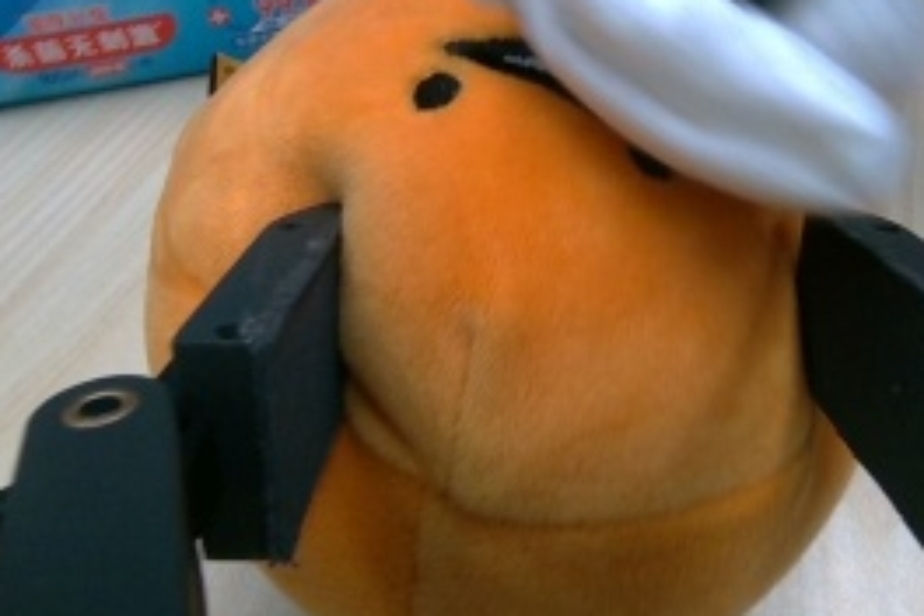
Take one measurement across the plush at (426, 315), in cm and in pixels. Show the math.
Physical size ≈ 9.3 cm
Endpoints: (185, 133), (775, 578)
Size in the image = √((775 − 185)² + (578 − 133)²) = 739 px
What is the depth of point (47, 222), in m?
0.224
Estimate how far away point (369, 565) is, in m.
0.081
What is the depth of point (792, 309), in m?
0.090
